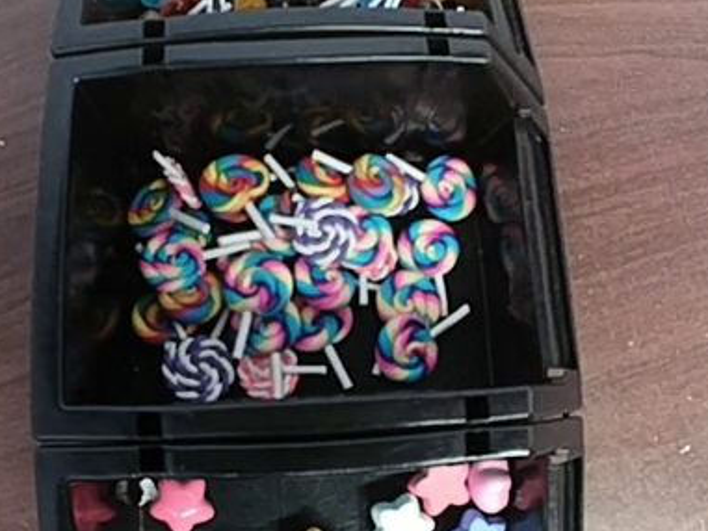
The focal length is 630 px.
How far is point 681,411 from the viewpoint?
0.831ft

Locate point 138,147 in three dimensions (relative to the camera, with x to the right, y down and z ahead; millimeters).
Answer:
(-80, -46, 224)

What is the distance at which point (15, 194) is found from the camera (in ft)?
0.812

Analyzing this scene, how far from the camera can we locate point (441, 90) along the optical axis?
21.0 centimetres

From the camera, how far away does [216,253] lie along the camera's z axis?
9.17 inches

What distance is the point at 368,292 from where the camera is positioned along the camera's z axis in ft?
0.801

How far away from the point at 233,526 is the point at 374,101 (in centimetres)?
16.6

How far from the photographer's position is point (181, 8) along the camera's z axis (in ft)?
0.847

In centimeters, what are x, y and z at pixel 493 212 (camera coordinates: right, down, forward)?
(5.6, -2.2, 24.8)

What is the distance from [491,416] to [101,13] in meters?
0.190

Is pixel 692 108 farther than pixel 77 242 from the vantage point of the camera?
Yes

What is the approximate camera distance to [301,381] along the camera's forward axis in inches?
9.24

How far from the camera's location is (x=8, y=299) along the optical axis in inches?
9.31

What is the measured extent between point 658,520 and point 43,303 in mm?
260

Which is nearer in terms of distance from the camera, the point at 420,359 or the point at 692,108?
the point at 420,359

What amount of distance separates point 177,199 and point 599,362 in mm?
187

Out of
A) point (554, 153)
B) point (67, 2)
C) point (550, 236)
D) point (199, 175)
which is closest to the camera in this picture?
point (67, 2)

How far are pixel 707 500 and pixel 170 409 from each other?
24.1cm

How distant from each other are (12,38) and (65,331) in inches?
7.50

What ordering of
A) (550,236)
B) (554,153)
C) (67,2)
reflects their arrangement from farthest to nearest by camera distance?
(554,153) > (550,236) > (67,2)

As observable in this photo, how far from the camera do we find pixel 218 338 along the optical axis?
0.760ft

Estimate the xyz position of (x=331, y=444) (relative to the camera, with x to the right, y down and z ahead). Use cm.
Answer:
(-0.6, 4.7, 16.0)

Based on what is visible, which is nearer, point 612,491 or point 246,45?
point 246,45
